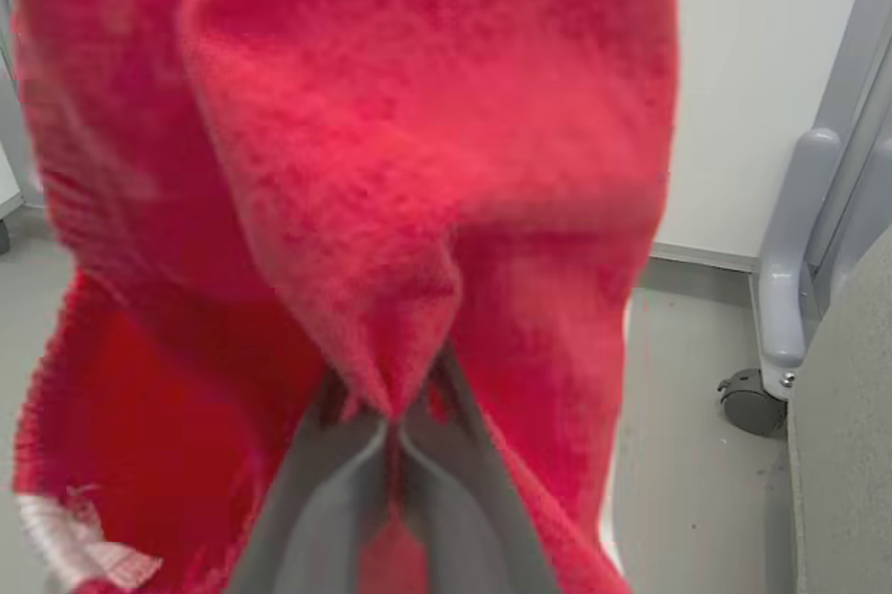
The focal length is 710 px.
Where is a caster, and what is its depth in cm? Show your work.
Position in the image: (755, 408)
Opposite edges: (729, 377), (775, 433)
Apparent size = √((775 - 729)² + (433 - 377)²) = 72 px
Actual size ≈ 6.5 cm
Depth = focal length · actual size / apparent size = 710 · 6.5 / 72 = 64.1 cm
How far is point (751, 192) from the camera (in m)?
0.740
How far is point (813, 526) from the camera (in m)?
0.440
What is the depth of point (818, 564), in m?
0.416
